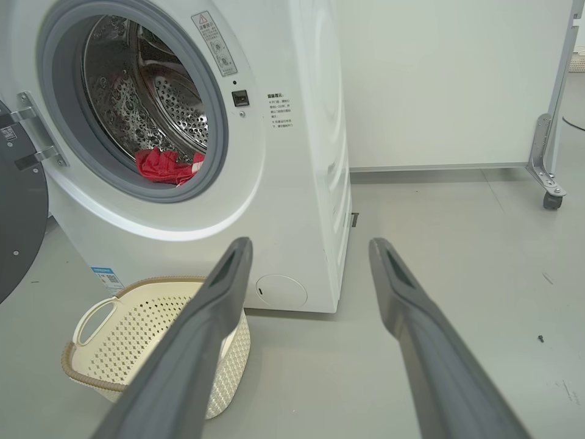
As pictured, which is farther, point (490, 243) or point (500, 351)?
point (490, 243)

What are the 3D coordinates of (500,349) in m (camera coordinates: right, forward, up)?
(0.375, 0.501, -0.234)

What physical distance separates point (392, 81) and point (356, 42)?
0.146 m

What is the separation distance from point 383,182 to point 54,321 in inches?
45.79

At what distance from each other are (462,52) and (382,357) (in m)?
0.794

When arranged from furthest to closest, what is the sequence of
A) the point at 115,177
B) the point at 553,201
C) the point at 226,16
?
1. the point at 553,201
2. the point at 115,177
3. the point at 226,16

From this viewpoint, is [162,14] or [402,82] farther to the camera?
[402,82]

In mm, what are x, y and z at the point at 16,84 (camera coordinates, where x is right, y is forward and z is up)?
(-434, 469, 213)

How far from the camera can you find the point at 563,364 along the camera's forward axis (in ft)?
1.490

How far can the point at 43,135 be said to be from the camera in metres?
0.525

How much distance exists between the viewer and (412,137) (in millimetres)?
940

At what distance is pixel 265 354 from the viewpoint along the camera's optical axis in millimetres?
584

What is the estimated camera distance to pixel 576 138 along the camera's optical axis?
1.192 meters

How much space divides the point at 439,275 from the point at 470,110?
1.654 ft

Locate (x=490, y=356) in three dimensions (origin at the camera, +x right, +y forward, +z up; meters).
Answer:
(0.352, 0.493, -0.242)

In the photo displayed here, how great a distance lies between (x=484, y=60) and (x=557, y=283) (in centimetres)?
58.8

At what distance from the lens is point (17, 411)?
0.560 metres

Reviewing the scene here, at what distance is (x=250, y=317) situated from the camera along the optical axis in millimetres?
680

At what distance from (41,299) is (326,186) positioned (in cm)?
96.0

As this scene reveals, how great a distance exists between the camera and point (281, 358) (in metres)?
0.571

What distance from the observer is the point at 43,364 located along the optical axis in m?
0.660

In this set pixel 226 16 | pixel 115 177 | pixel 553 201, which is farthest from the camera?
pixel 553 201

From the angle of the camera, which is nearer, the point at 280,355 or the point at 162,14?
the point at 162,14
